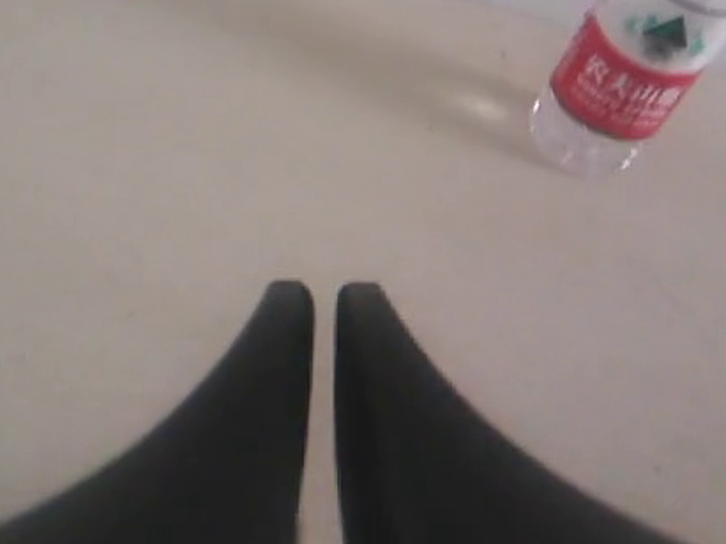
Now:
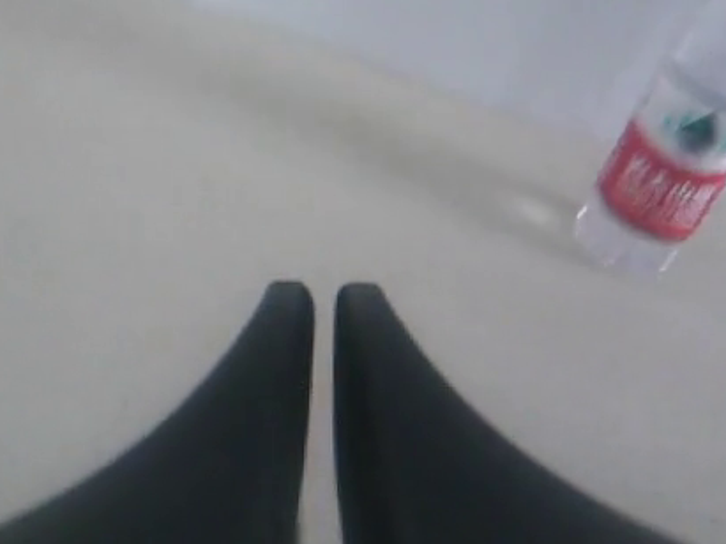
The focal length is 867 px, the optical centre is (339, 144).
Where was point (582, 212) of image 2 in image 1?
[535, 108]
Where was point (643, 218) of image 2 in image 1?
[604, 119]
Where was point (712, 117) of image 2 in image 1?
[681, 20]
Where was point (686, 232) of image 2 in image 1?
[651, 130]
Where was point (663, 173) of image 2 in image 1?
[625, 76]
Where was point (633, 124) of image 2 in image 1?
[591, 21]
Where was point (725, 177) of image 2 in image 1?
[694, 76]
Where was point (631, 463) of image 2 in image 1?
[578, 394]
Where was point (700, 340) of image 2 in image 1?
[653, 247]
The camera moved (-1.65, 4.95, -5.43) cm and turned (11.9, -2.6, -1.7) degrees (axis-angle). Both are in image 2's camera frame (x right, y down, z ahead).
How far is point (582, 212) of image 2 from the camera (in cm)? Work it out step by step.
Match in image 1: (535, 108)
Lens distortion: small
Without the rotation = (535, 108) rotated by (-11.9, 2.6, 1.7) degrees = (578, 297)
Parallax in y = 297 − 212 = 85 px
Pixels from centre = 297 − 144 = 153 px
Depth = (focal length × move down − pixels from centre × move ahead) / parallax = (867 × 4.95 − 153 × (-5.43)) / 85 = (4291.65 − (-830.79)) / 85 = 5122.44 / 85 = 60.3 cm
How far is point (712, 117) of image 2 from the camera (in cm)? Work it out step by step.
Match in image 1: (681, 20)
Lens distortion: small
Without the rotation = (681, 20) rotated by (-11.9, 2.6, 1.7) degrees = (726, 211)
Parallax in y = 211 − 117 = 94 px
Pixels from centre = 211 − 144 = 67 px
Depth = (focal length × move down − pixels from centre × move ahead) / parallax = (867 × 4.95 − 67 × (-5.43)) / 94 = (4291.65 − (-363.81)) / 94 = 4655.46 / 94 = 49.5 cm
